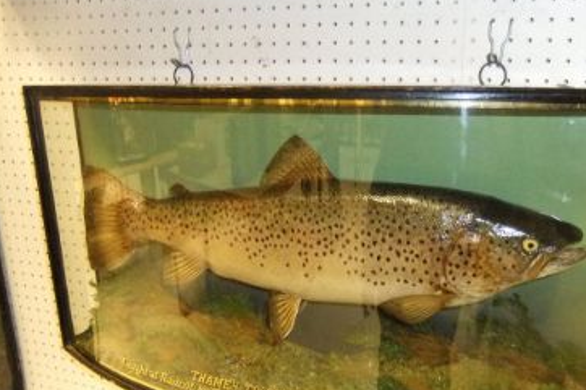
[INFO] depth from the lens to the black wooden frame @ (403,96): 86.8cm.
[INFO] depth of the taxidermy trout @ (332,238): 93.1cm.
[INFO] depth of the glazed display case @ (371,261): 92.2cm.
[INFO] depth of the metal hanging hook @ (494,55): 88.8cm.
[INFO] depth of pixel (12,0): 107.5cm.
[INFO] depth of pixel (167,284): 105.3cm.
